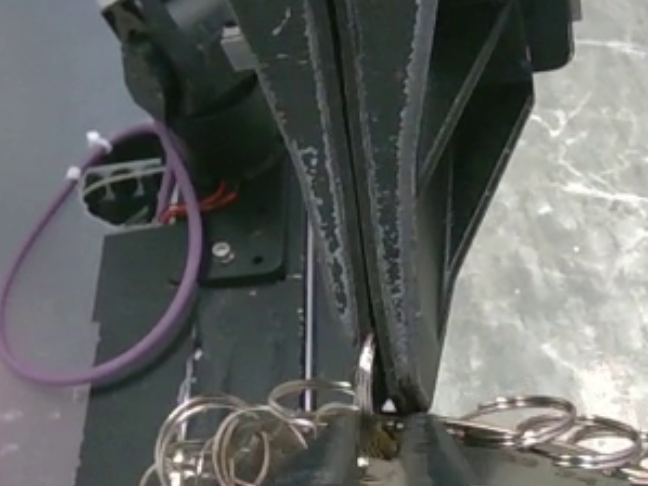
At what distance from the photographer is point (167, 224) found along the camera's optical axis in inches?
21.34

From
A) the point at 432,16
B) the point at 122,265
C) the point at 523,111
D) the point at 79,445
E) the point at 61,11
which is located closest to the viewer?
the point at 432,16

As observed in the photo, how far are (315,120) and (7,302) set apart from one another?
1.440ft

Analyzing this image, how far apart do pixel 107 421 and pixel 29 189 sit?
0.199 m

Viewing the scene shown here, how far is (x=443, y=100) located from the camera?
15.7cm

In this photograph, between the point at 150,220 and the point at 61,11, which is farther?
the point at 61,11

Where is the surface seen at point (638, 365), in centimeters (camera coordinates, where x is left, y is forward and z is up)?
(-16.3, 42.4, -6.3)

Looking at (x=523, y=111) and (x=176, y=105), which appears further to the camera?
(x=176, y=105)

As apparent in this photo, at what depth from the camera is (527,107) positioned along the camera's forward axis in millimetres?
182

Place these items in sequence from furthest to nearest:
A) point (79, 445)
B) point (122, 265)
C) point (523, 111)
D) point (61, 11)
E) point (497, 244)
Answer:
point (61, 11), point (122, 265), point (497, 244), point (79, 445), point (523, 111)

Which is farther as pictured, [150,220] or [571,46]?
[150,220]

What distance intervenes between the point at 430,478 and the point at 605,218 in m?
0.414

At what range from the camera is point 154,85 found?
46.8 centimetres

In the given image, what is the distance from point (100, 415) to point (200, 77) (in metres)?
0.187

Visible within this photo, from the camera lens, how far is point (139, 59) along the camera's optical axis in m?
0.461

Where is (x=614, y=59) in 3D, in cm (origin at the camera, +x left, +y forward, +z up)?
(-19.6, 57.0, 12.3)

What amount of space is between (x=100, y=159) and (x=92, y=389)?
0.177 meters

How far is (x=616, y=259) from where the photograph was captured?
46.8 cm

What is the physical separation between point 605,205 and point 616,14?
0.583ft

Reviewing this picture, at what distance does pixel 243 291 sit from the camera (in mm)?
502

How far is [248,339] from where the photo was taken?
0.479m

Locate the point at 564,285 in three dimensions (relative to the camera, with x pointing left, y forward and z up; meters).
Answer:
(-0.134, 0.464, -0.023)

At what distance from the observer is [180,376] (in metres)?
0.471
